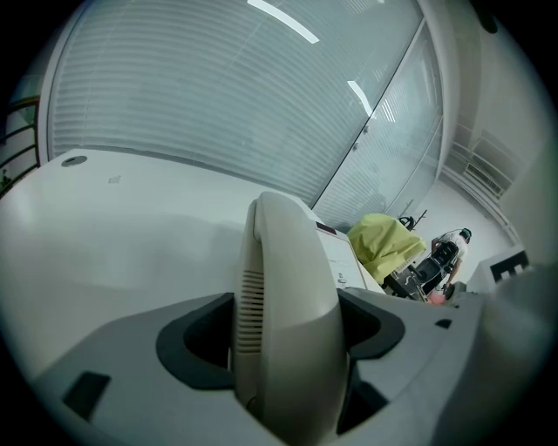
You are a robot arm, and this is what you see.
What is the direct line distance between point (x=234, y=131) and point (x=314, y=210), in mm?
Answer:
499 mm
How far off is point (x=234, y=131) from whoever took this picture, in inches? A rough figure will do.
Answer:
Approximately 12 in.
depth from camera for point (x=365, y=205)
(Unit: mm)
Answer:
Its depth is about 899 mm.
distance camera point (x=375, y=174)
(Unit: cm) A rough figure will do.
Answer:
It's about 70 cm away.
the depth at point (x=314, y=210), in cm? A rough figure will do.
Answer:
Roughly 66 cm.
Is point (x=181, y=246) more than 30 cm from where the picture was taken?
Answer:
No.
